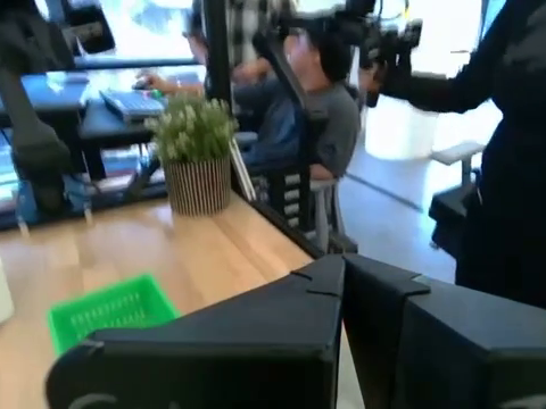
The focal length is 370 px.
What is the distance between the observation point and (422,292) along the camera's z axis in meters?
0.063

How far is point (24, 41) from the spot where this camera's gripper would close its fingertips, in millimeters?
495

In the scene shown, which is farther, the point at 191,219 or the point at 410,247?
the point at 410,247

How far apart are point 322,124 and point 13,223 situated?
704mm

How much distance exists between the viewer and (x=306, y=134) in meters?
0.974

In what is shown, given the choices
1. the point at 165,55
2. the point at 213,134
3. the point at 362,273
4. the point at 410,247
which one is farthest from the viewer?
the point at 165,55

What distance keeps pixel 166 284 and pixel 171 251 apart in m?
0.089

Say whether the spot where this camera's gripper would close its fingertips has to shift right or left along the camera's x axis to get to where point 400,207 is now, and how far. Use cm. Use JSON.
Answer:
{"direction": "right", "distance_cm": 83.6}

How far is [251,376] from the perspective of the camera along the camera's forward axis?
3.6 cm

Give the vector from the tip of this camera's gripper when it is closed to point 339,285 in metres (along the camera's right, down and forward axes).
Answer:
(-0.007, -0.003, -0.033)

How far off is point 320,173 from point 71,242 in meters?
0.854

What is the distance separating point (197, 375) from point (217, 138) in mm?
706

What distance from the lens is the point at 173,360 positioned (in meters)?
0.036

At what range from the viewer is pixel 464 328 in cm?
4.4

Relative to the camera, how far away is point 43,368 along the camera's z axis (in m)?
0.416

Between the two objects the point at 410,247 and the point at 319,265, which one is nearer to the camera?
the point at 319,265

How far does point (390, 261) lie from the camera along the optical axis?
186.9 centimetres

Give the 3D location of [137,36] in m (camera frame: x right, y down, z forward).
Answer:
(-1.033, -1.286, 2.926)

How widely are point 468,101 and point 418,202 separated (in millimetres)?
1819

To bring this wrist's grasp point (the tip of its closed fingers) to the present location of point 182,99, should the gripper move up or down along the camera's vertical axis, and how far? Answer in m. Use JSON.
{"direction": "up", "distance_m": 0.222}

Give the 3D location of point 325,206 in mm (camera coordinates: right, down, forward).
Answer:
(218, 7, 1487)

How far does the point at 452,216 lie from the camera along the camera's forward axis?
1.135 m

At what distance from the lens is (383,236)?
6.823 feet

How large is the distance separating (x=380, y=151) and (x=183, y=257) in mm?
2757

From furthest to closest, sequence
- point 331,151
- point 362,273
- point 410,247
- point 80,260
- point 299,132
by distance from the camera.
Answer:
point 410,247
point 331,151
point 299,132
point 80,260
point 362,273

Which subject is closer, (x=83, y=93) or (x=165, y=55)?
(x=83, y=93)

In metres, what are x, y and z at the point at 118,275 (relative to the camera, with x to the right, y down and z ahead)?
(-0.231, 0.107, 0.577)
